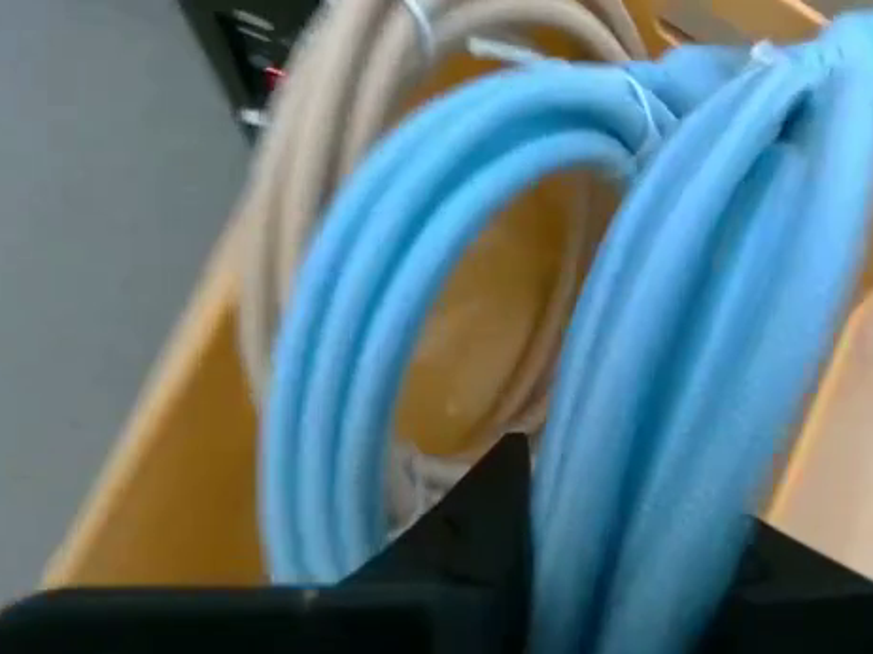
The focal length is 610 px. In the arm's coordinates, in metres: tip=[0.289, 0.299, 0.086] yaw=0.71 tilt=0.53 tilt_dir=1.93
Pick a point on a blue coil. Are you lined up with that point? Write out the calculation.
Blue coil: pixel (643, 475)
Spot straight below the gripper: (562, 452)
Offset right in the picture ≈ -0.003 m
Offset up in the picture ≈ -0.002 m
Picture right, in the arm's axes = (cos(yaw), sin(yaw)) = (cos(0.71), sin(0.71)) = (0.758, 0.652)
Picture up, in the arm's axes = (-sin(yaw), cos(yaw)) = (-0.652, 0.758)
Move = offset right * picture right + offset up * picture up = -0.003 * (0.758, 0.652) + (-0.002) * (-0.652, 0.758) = (-0.001, -0.003) m
New position = tip + move = (0.289, 0.299) + (-0.001, -0.003) = (0.288, 0.296) m
Length of the move = sqrt((-0.001)^2 + (-0.003)^2) = 0.003 m
Lined up (within 0.02 m)? 0.003 < 0.02, so yes
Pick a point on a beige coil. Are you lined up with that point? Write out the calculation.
Beige coil: pixel (322, 172)
Spot straight below the gripper: (562, 452)
Offset right in the picture ≈ -0.042 m
Offset up in the picture ≈ 0.046 m
Picture right, in the arm's axes = (cos(yaw), sin(yaw)) = (cos(0.71), sin(0.71)) = (0.758, 0.652)
Picture up, in the arm's axes = (-sin(yaw), cos(yaw)) = (-0.652, 0.758)
Move = offset right * picture right + offset up * picture up = -0.042 * (0.758, 0.652) + 0.046 * (-0.652, 0.758) = (-0.062, 0.007) m
New position = tip + move = (0.289, 0.299) + (-0.062, 0.007) = (0.227, 0.306) m
Length of the move = sqrt((-0.062)^2 + 0.007^2) = 0.062 m
Lined up (within 0.02 m)? 0.062 >= 0.02, so no
